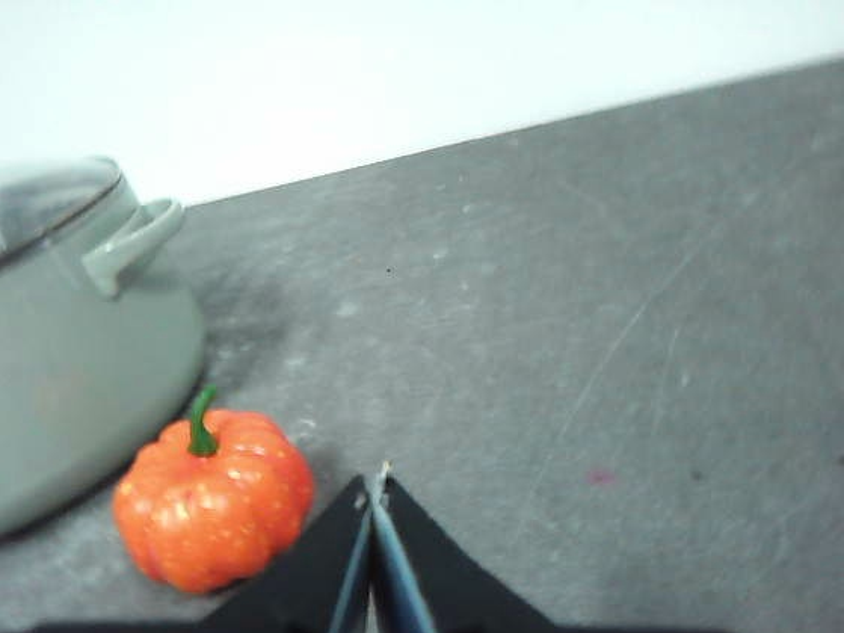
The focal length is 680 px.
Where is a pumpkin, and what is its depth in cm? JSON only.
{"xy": [212, 506], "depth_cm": 27.4}
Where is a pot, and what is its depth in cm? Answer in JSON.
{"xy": [21, 378], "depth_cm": 32.4}
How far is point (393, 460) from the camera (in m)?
0.336
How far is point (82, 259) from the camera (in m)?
0.340
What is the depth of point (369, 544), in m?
0.111
